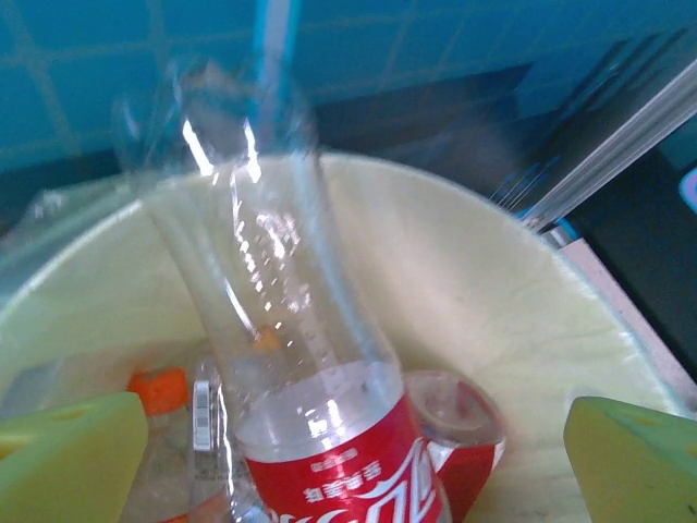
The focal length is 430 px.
- How much more must the gripper move forward for its fingers to be level with the bin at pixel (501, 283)?
(A) 12.4 centimetres (B) 20.6 centimetres
- A
- What's the left-right separation from the fingertips to the orange cap?
(A) right: 10.5 centimetres (B) left: 10.5 centimetres
- B
- left/right distance from the fingertips to the bin
(A) left: 7.6 centimetres (B) right: 7.6 centimetres
- B
- the red label less than 1.9 centimetres from the end effector fingertips
(A) No (B) Yes
- A
- Along the gripper's pointing direction, would the orange cap lie beyond a 6 centimetres advance?
(A) Yes (B) No
- A
